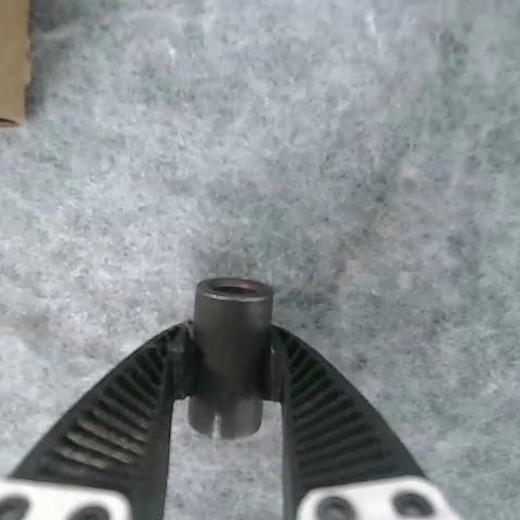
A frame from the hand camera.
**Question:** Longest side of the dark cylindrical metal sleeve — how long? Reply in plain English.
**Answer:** The maximum extent of the dark cylindrical metal sleeve is roughly 1.5 inches.

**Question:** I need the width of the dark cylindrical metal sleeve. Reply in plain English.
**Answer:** From the image, the width of the dark cylindrical metal sleeve is estimated at 0.6 inches.

